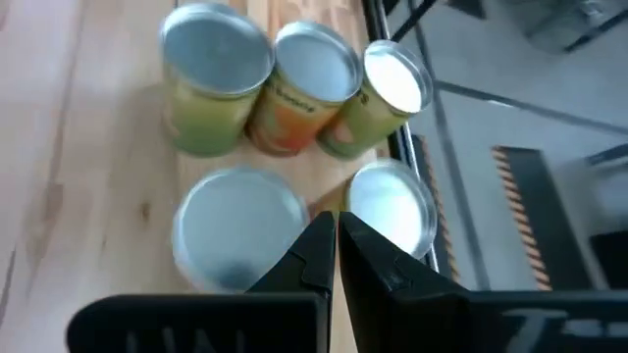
The camera is separated from pixel column 24, row 134 by 0.26 metres.
The camera is separated from pixel column 469, row 75 by 2.08 metres.
The camera is separated from pixel column 587, row 171 by 2.22 metres.
